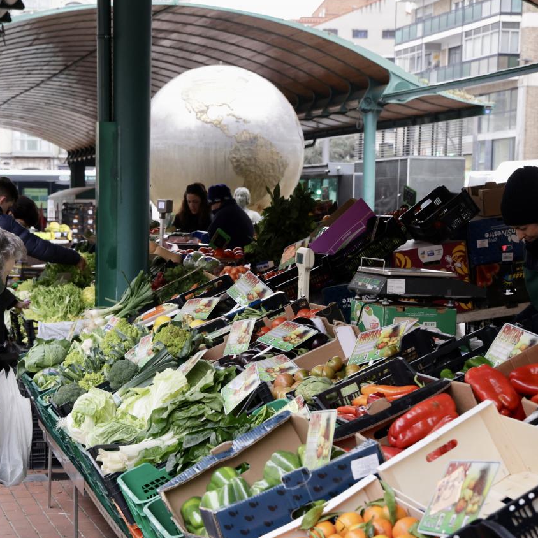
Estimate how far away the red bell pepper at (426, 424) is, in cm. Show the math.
Endpoints: (387, 442), (453, 399)
Physical span ~ 25.3 cm
Span in pixels = sqrt((453 - 387)**2 + (442 - 399)**2) = 79 px
Focal length ~ 1000 px
Depth = focal length * physical span / span in pixels = 1000 * 25.3 / 79 = 320.3 cm
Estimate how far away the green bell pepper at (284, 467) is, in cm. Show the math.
Endpoints: (263, 479), (297, 453)
Physical span ~ 13.3 cm
Span in pixels = sqrt((297 - 263)**2 + (479 - 453)**2) = 43 px
Depth = focal length * physical span / span in pixels = 1000 * 13.3 / 43 = 309.3 cm
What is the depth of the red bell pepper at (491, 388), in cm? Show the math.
Endpoints: (482, 364), (520, 419)
Physical span ~ 22.6 cm
Span in pixels = sqrt((520 - 482)**2 + (419 - 364)**2) = 67 px
Depth = focal length * physical span / span in pixels = 1000 * 22.6 / 67 = 337.3 cm
